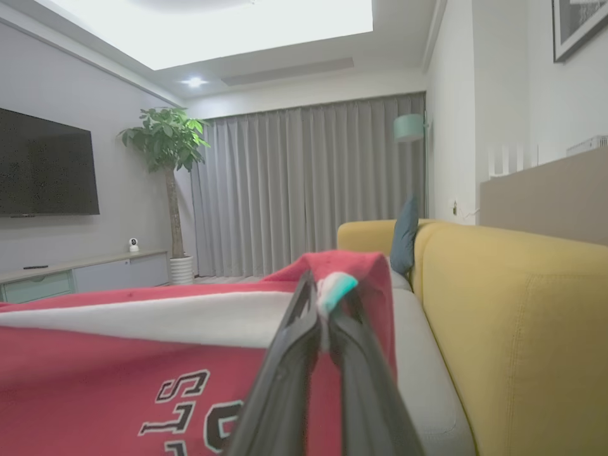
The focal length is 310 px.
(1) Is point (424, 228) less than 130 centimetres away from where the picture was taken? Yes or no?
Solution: no
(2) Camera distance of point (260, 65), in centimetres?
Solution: 362.8
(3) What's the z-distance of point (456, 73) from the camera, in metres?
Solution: 2.109
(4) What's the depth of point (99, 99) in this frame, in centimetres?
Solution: 306.8
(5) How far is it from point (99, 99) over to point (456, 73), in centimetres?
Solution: 308.9
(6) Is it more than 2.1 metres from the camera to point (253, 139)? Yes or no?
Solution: yes
